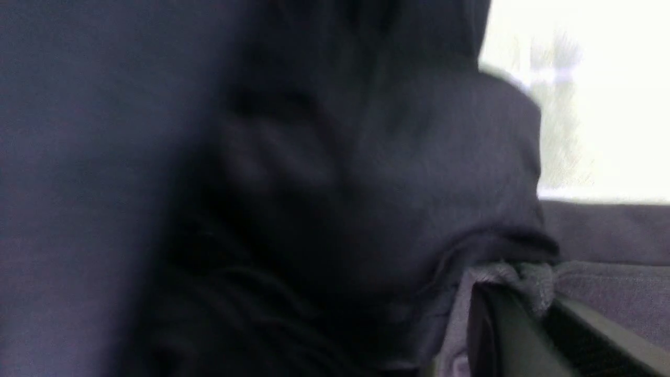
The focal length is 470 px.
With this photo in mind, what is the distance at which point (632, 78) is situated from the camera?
0.489 feet

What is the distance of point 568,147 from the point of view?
0.495 ft

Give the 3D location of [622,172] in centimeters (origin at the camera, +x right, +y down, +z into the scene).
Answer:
(8.9, -0.7, 14.9)

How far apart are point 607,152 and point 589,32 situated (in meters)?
0.038

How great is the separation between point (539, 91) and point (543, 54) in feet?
0.039

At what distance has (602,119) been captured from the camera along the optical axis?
15.0 cm

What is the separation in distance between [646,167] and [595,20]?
0.161 feet

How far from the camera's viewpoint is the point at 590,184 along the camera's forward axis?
5.85 inches

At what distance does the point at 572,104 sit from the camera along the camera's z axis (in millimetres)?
151

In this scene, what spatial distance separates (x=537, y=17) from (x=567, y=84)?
0.023 meters

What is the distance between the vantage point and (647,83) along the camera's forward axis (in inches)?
5.84

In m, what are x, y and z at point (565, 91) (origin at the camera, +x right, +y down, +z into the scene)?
(0.073, -0.033, 0.151)

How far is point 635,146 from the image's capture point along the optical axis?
0.489 feet

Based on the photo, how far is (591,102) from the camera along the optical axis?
0.151 m

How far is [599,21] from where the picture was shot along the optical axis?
0.150m

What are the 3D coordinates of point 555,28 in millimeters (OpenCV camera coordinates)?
(69, -53, 151)
